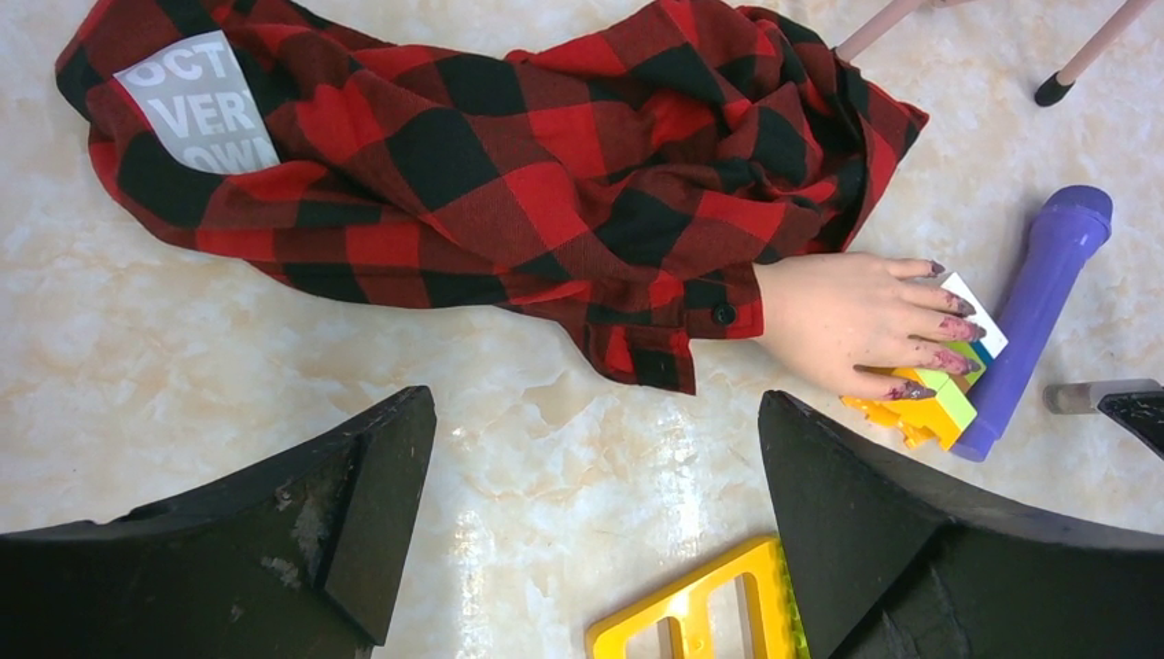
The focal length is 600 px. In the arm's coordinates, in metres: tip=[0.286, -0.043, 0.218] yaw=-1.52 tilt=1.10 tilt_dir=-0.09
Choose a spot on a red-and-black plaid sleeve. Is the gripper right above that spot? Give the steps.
Red-and-black plaid sleeve: pixel (567, 184)
Spot straight below the gripper: (500, 435)
Error right in the image ~ 0.018 m
Error up in the image ~ 0.116 m
Image right, in the arm's axes = (cos(yaw), sin(yaw)) = (cos(-1.52), sin(-1.52)) = (0.051, -0.999)
Image up, in the arm's axes = (-sin(yaw), cos(yaw)) = (0.999, 0.051)
Move = error right * image right + error up * image up = 0.018 * (0.051, -0.999) + 0.116 * (0.999, 0.051) = (0.117, -0.012) m
Goal = tip + move = (0.286, -0.043) + (0.117, -0.012) = (0.403, -0.055) m
Length of the move = sqrt(0.117**2 + (-0.012)**2) = 0.118 m
Lined up (within 0.02 m)? 0.118 >= 0.02, so no
